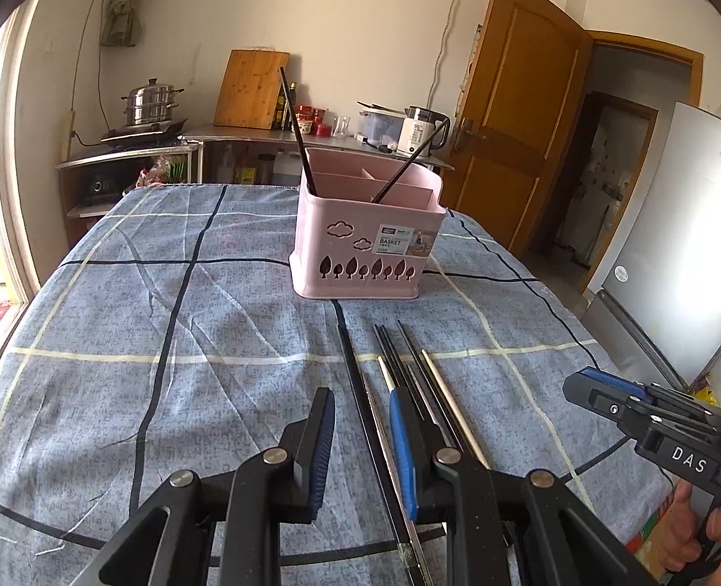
> the depth at the spot at [130, 476] in centimetres?
approx. 13.1cm
> Where along the depth axis is the spot at [554, 271], counting from the camera in centimetres?
approx. 273.0cm
> Using depth, how far is the spot at [130, 476] from the spot at [252, 163] in centimetres?
approx. 156.5cm
> How far is the spot at [601, 220] away from the spot at [242, 246] in centimetres?
approx. 426.2cm
> What's the depth to the spot at [205, 296] in centimetres?
approx. 28.9cm
> Determine the distance from the spot at [554, 271] to the spot at [444, 358]. In centimetres, please.
approx. 310.1cm
> Out of the spot at [242, 246] and the spot at [252, 163], which one is the farther away?
the spot at [252, 163]
> For this image, is the camera closer to the spot at [444, 358] or not, when compared with the spot at [601, 220]? Write 1 for yes and 0 for no.
1
